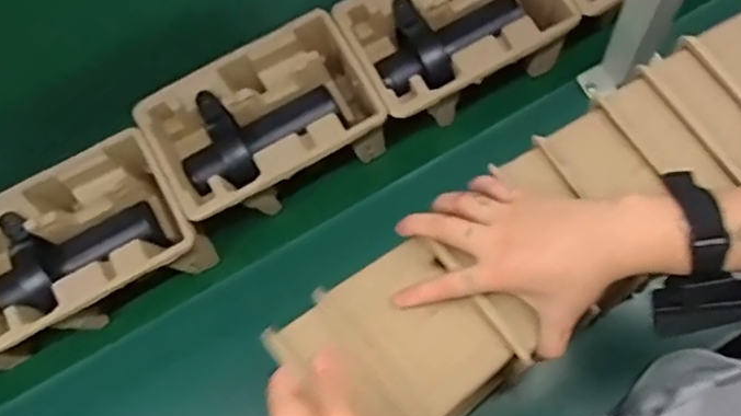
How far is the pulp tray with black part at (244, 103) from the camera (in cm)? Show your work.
Opposite edges: (168, 179), (365, 71)
True size ≈ 24.8 cm
Size in the image = sqrt((365 - 168)^2 + (179 - 71)^2) = 225 px
Focal length ≈ 640 px
Distance from the camera = focal length * true size / size in the image = 640 * 24.8 / 225 = 70.5 cm
